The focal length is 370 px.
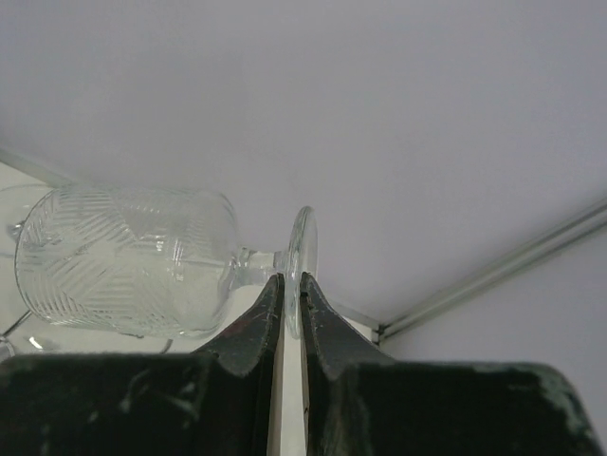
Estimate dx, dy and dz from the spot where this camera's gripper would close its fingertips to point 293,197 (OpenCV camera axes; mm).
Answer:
(-13, -78, 483)

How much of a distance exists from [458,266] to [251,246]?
399 mm

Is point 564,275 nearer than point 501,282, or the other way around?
point 564,275

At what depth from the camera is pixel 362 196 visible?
60.6 centimetres

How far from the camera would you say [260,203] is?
657 millimetres

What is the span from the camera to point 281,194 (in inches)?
24.87

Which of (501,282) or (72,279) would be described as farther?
(501,282)

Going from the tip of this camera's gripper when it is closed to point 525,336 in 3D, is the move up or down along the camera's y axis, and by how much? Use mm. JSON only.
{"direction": "down", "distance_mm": 143}

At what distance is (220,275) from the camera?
0.488 ft

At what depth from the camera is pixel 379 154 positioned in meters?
0.543

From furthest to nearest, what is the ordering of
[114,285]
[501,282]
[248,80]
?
1. [501,282]
2. [248,80]
3. [114,285]

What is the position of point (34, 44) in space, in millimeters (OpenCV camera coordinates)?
(-367, -255, 501)

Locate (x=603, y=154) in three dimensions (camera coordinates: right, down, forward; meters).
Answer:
(0.395, -0.101, 0.483)

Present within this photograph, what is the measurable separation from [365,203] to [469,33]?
284 millimetres

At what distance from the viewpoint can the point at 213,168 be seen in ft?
2.016

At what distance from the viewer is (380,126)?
509 mm

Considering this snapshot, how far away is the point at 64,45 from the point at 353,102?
39.7 centimetres

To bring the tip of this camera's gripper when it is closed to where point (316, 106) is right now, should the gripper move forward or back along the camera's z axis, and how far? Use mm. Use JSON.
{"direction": "forward", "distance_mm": 355}

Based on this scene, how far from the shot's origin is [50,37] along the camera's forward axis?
491 millimetres

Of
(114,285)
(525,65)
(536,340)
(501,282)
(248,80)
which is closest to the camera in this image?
(114,285)

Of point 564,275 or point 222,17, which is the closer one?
point 222,17

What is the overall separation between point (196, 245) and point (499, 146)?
0.484m

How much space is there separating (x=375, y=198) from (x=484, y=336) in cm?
31.0

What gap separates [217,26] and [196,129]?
0.526 ft

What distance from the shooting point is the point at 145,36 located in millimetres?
469

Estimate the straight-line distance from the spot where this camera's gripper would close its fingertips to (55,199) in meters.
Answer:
0.107

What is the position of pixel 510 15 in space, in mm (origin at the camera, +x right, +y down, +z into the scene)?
(220, -228, 390)
